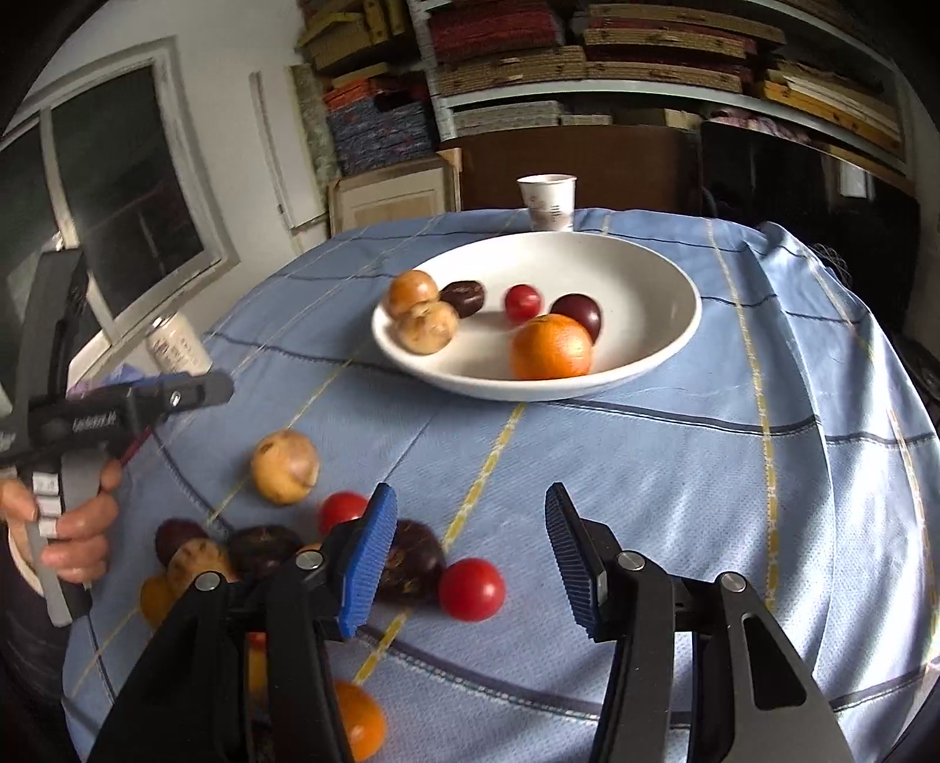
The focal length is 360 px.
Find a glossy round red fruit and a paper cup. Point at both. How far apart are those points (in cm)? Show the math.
Glossy round red fruit: at (523, 300), depth ~ 25.3 cm
Paper cup: at (546, 194), depth ~ 39.4 cm
Difference across the image ~ 19.4 cm
Depth difference = 39.4 - 25.3 = 14.1 cm
Total distance = sqrt(difference across the image**2 + depth difference**2) = sqrt(19.4**2 + 14.1**2) = 24.0 cm
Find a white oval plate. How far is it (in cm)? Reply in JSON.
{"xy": [651, 306], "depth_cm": 26.6}
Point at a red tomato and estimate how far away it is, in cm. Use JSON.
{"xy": [471, 589], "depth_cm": 12.6}
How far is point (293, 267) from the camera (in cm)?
56.8
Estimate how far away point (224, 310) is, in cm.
116.1
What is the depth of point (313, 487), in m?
0.20
